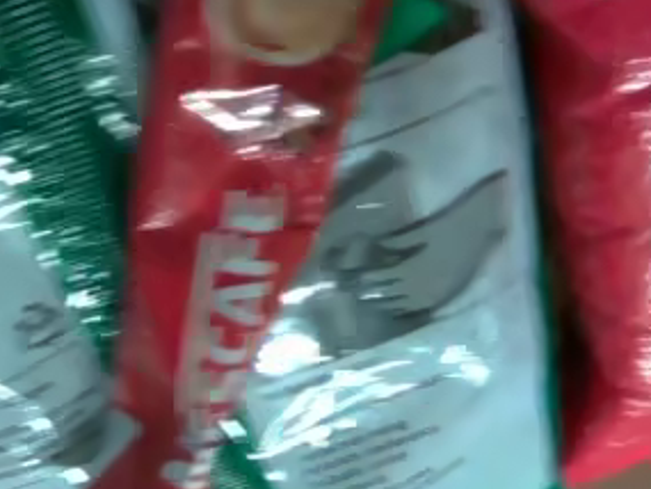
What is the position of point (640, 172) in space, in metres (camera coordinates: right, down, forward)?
(0.048, -0.011, 0.126)

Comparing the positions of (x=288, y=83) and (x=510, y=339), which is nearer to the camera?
(x=288, y=83)

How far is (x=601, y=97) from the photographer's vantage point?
0.119m

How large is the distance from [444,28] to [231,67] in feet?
0.106

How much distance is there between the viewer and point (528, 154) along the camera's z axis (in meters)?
0.130

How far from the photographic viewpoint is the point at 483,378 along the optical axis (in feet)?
0.485

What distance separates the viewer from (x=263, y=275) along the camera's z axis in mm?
110

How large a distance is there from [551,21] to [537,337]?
0.199 feet

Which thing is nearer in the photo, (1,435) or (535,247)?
(1,435)

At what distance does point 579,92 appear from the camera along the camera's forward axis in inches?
4.73

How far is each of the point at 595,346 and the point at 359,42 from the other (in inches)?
3.17

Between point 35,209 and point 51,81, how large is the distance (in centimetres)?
1.8

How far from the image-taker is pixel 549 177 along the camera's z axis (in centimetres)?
13.4

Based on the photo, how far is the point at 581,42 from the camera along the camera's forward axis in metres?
0.116

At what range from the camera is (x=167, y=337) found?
110mm

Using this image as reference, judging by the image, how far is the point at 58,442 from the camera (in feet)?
0.387

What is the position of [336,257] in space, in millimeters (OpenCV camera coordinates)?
(1, 2, 122)

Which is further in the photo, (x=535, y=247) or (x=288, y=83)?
(x=535, y=247)

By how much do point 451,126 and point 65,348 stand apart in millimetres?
69

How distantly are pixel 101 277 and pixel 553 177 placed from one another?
0.252 ft

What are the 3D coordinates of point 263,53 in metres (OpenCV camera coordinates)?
(-0.008, -0.025, 0.100)
